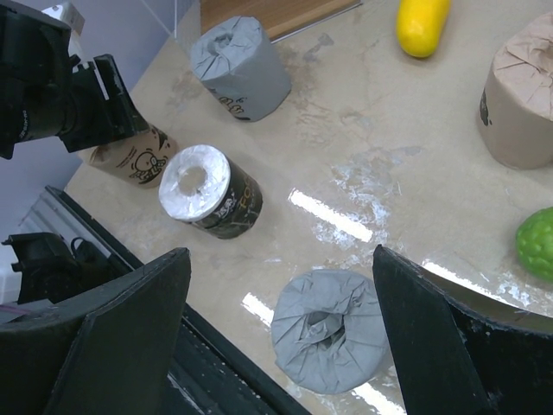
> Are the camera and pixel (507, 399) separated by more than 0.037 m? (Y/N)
Y
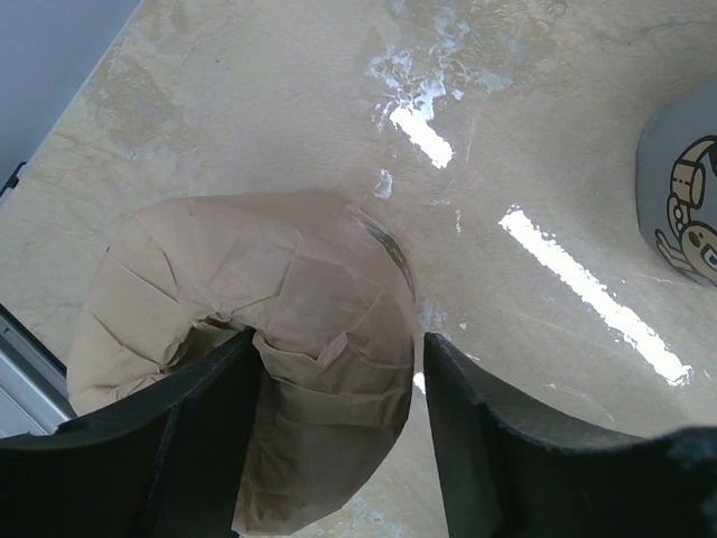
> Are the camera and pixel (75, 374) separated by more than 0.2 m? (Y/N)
N
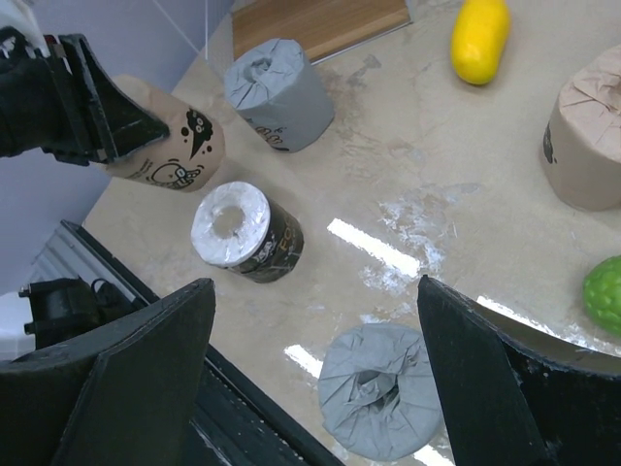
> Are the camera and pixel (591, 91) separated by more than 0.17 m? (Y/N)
Y
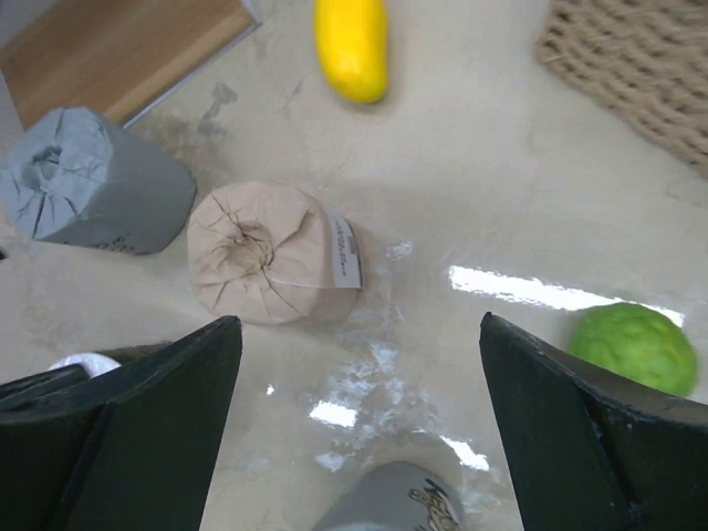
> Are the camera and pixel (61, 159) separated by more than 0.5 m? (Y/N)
N
